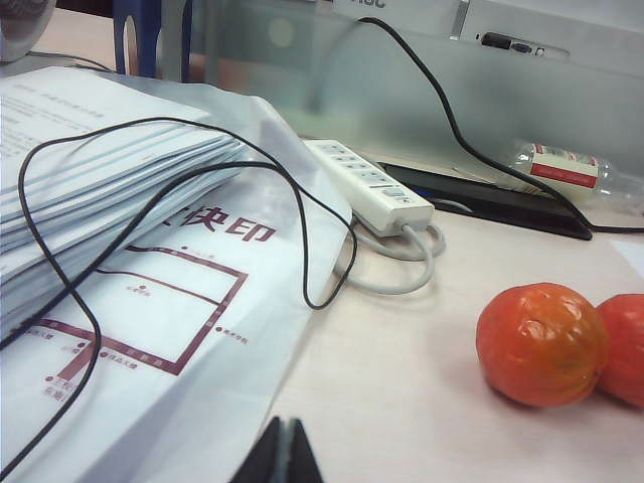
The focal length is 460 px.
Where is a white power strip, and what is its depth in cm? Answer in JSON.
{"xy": [385, 205], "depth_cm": 42.4}
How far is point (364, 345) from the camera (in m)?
0.326
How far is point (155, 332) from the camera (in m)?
0.267
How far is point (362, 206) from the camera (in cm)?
45.0
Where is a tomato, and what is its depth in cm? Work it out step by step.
Location: (541, 339)
Opposite edges: (541, 283), (541, 406)
Size in the image = 406 - 283 = 123 px
Physical size ~ 7.5 cm
Depth = focal length * physical size / size in the image = 460 * 7.5 / 123 = 28.0 cm
